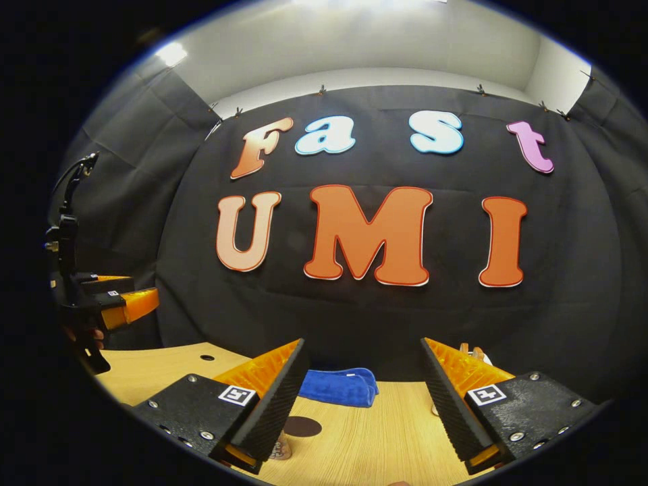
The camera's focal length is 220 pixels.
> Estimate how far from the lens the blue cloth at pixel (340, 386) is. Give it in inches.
19.8in
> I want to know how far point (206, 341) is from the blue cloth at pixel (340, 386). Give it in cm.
62.3cm
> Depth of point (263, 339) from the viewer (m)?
0.683m
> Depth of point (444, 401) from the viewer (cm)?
6.8cm
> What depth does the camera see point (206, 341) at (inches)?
30.1in
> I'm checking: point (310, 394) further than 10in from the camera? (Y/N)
Y
